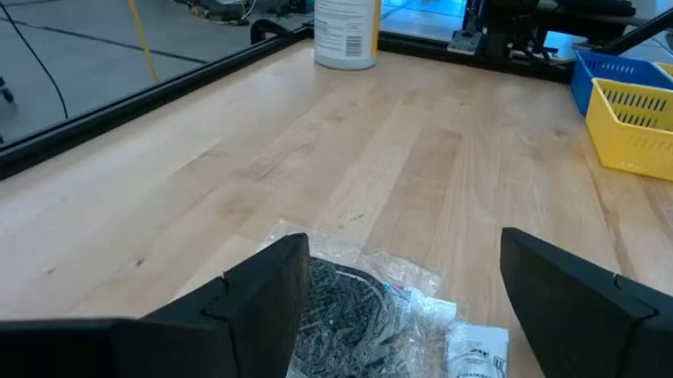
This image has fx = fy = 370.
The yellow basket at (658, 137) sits 373 mm from the gripper's fingertips.
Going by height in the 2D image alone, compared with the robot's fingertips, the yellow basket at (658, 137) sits higher.
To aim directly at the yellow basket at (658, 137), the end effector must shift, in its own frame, down.
